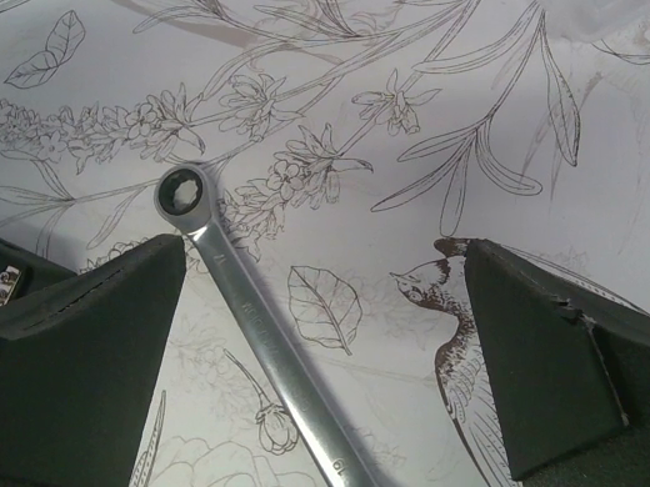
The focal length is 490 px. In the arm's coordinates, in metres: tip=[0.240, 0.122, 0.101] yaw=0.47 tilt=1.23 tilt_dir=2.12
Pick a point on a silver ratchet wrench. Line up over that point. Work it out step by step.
Silver ratchet wrench: at (184, 190)
Where the gripper would land: (363, 291)
Offset right in the picture ≈ -0.098 m
Offset up in the picture ≈ 0.059 m
Picture right, in the arm's axes = (cos(yaw), sin(yaw)) = (cos(0.47), sin(0.47)) = (0.892, 0.453)
Picture up, in the arm's axes = (-sin(yaw), cos(yaw)) = (-0.453, 0.892)
Move = offset right × picture right + offset up × picture up = -0.098 × (0.892, 0.453) + 0.059 × (-0.453, 0.892) = (-0.114, 0.008) m
Goal = tip + move = (0.240, 0.122) + (-0.114, 0.008) = (0.126, 0.130) m
Length of the move = √((-0.114)² + 0.008²) = 0.114 m
Lined up before moving (within 0.02 m)? 0.114 ≥ 0.02, so no
